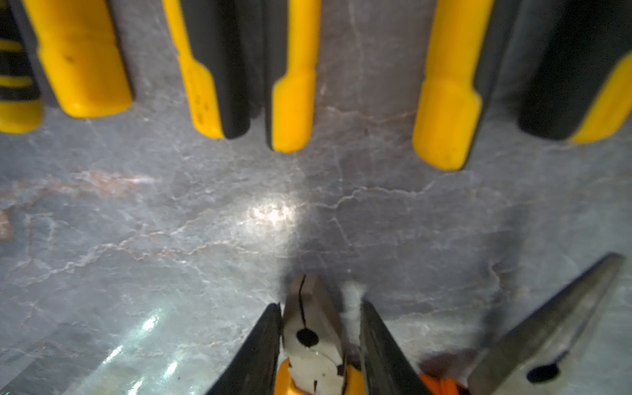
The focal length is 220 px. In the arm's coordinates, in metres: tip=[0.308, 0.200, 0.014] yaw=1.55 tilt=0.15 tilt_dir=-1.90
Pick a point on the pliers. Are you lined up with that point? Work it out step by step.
Pliers: at (532, 359)
Going straight down, the gripper lands at: (318, 318)
Error right in the picture: about 0.068 m
Error up in the picture: about 0.013 m (as if seen from straight overhead; perspective puts the point's pixel below the landing spot)
Picture right, in the arm's axes = (cos(yaw), sin(yaw)) = (cos(1.55), sin(1.55)) = (0.021, 1.000)
Picture up, in the arm's axes = (-sin(yaw), cos(yaw)) = (-1.000, 0.021)
Move = error right * picture right + error up * picture up = 0.068 * (0.021, 1.000) + 0.013 * (-1.000, 0.021) = (-0.012, 0.068) m
Target = tip + move = (0.308, 0.200) + (-0.012, 0.068) = (0.296, 0.268) m
Distance to move = sqrt((-0.012)^2 + 0.068^2) = 0.069 m
Lined up (within 0.02 m)? 0.069 >= 0.02, so no
